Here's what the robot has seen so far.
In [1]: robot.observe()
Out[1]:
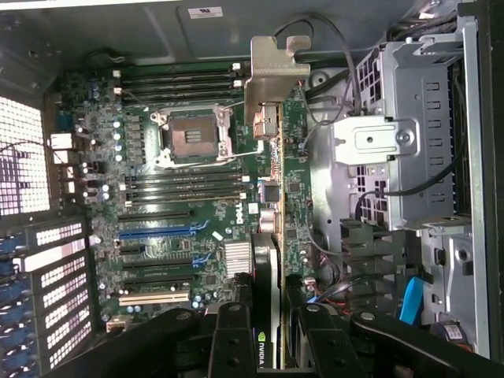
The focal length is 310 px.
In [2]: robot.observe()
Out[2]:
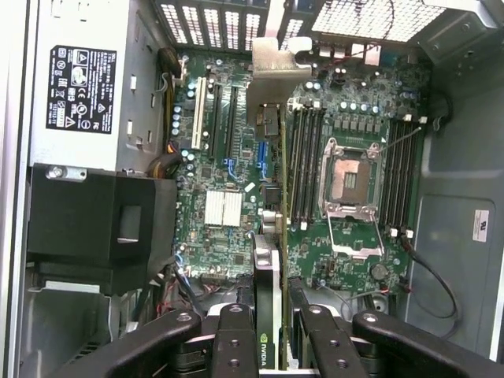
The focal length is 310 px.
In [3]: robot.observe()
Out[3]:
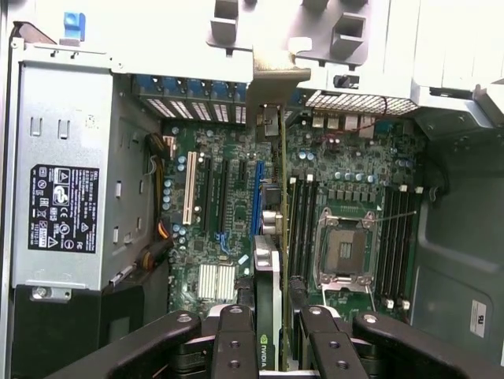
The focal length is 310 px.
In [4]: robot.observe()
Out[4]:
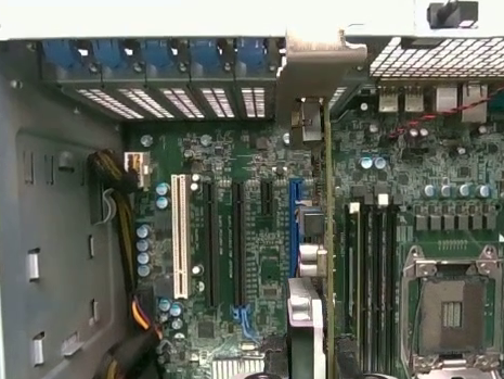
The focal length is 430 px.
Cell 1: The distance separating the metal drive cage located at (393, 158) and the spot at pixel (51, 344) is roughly 15.4in.
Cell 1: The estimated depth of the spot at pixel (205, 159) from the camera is 15.2in.
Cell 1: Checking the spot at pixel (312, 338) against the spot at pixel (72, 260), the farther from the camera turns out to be the spot at pixel (72, 260).
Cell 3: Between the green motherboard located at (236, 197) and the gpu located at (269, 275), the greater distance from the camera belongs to the green motherboard.
